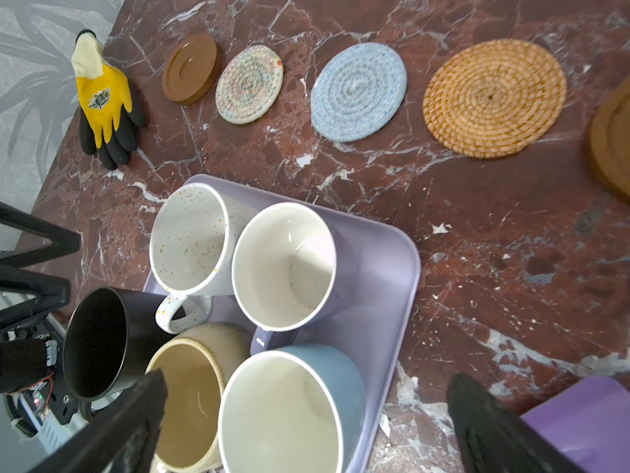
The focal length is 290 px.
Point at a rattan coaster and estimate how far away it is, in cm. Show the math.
Pixel: (493, 101)
Edges: (463, 50), (526, 145)
Size in pixels = √((526 - 463)² + (145 - 50)²) = 114 px
Physical size ≈ 10.4 cm
Depth = focal length × physical size / size in pixels = 290 × 10.4 / 114 = 26.5 cm
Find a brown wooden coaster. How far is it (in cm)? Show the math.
Pixel: (196, 59)
Edges: (172, 100), (212, 37)
Size in pixels = √((212 - 172)² + (100 - 37)²) = 75 px
Physical size ≈ 10.7 cm
Depth = focal length × physical size / size in pixels = 290 × 10.7 / 75 = 41.4 cm
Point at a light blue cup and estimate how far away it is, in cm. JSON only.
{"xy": [294, 396], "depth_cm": 24.4}
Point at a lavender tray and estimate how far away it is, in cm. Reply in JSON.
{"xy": [364, 330], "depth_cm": 25.5}
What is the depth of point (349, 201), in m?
0.292
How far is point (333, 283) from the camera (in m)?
0.192
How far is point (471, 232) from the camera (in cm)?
24.1
